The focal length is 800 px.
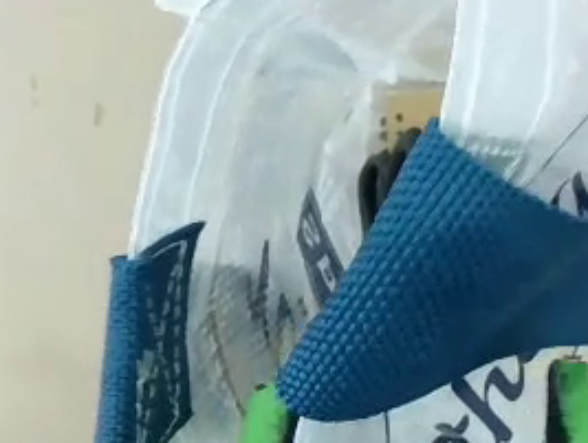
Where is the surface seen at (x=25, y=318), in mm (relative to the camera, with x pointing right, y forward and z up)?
(-182, 517, -64)

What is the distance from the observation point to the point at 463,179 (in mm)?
95

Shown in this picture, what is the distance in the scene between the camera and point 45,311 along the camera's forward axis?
1.667 ft

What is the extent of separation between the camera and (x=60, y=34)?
47.9cm

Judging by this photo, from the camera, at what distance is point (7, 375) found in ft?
1.75

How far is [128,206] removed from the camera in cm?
46.6

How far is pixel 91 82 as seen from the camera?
47.1 centimetres

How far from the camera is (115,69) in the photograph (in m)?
0.46

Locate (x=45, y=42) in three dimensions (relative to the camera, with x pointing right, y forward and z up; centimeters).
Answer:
(-15.9, 48.5, 11.3)

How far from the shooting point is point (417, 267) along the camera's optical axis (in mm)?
102

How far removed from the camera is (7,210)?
0.51m
